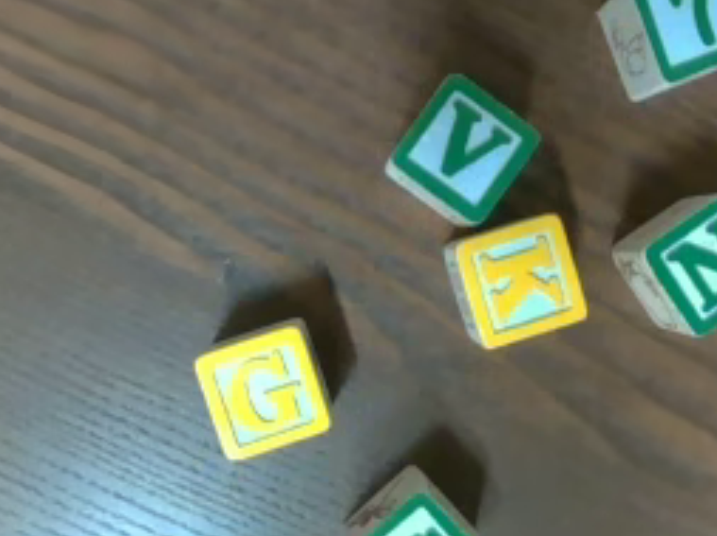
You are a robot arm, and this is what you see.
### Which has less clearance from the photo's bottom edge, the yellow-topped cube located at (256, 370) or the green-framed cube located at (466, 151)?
The yellow-topped cube

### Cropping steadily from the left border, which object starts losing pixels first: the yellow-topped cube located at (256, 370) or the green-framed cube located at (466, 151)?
The yellow-topped cube

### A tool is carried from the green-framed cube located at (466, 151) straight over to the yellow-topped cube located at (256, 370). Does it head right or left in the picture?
Left

